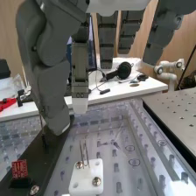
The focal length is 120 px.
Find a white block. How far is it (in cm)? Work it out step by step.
Pixel: (89, 177)
Opposite edges: (71, 177), (102, 177)
Size in pixels = 102 - 71 = 31 px
Physical size: about 3.9 cm
Depth = focal length * physical size / size in pixels = 120 * 3.9 / 31 = 15.1 cm
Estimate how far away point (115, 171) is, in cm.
15.4
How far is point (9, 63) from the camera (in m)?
2.54
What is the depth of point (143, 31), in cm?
228.6
